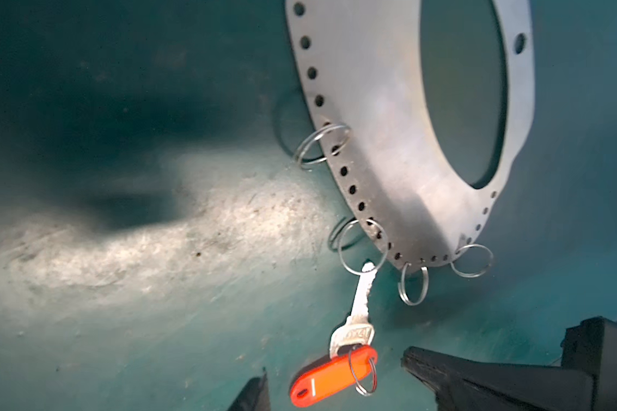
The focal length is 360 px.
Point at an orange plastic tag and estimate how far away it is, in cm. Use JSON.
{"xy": [324, 379], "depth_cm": 18.4}
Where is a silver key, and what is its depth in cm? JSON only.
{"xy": [354, 332], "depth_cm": 18.8}
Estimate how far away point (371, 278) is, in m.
0.18
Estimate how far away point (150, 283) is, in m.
0.12
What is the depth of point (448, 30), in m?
0.15
